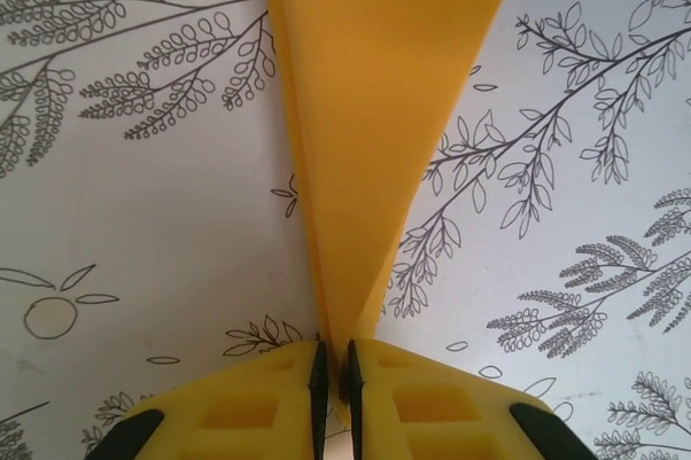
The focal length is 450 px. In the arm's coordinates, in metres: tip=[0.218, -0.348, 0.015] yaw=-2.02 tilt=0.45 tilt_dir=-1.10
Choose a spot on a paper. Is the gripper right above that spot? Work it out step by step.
Paper: at (167, 240)
Spot straight below the gripper: (336, 358)
Offset right in the picture ≈ -0.032 m
Offset up in the picture ≈ 0.028 m
Picture right, in the arm's axes = (cos(yaw), sin(yaw)) = (cos(-2.02), sin(-2.02)) = (-0.434, -0.901)
Picture up, in the arm's axes = (-sin(yaw), cos(yaw)) = (0.901, -0.434)
Move = offset right × picture right + offset up × picture up = -0.032 × (-0.434, -0.901) + 0.028 × (0.901, -0.434) = (0.039, 0.017) m
Target = tip + move = (0.218, -0.348) + (0.039, 0.017) = (0.257, -0.331) m
Length of the move = √(0.039² + 0.017²) = 0.043 m
Lined up (within 0.02 m)? 0.043 ≥ 0.02, so no
